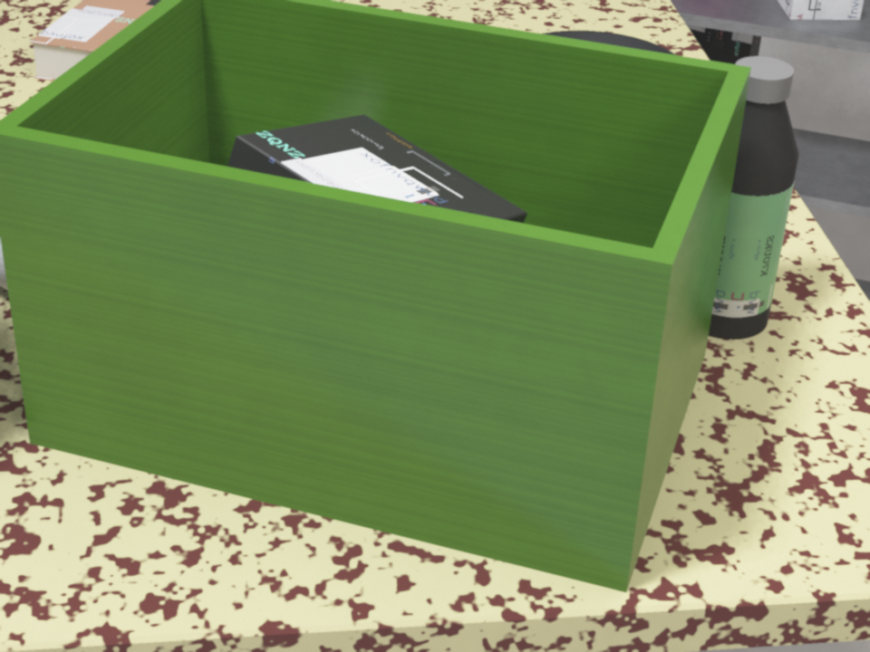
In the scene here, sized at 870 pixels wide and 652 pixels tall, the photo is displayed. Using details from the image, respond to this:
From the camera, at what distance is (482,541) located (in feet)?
2.24

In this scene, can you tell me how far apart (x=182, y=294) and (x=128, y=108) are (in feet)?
0.45

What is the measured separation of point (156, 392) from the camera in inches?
27.57

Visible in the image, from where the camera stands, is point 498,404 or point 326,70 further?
point 326,70

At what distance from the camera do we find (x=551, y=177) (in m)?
0.79

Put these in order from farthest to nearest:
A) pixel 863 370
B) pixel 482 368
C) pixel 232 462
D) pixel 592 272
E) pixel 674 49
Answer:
1. pixel 674 49
2. pixel 863 370
3. pixel 232 462
4. pixel 482 368
5. pixel 592 272

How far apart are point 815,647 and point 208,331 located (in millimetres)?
1328

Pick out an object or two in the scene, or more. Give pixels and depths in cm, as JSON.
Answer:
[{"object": "bottle", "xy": [757, 204], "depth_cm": 79.7}]

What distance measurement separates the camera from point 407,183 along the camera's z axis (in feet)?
2.38

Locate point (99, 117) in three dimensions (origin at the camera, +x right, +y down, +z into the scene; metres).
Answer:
(-0.161, -0.100, 0.726)

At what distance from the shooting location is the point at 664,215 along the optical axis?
30.87 inches

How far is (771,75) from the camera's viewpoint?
773mm

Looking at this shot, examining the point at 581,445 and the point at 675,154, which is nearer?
the point at 581,445

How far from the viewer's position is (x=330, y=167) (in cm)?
71.1

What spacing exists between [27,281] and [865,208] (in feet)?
4.46

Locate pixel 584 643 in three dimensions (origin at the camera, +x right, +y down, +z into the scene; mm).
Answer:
(66, 141, 671)

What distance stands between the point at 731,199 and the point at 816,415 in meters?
0.12

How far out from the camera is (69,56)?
108.5 centimetres
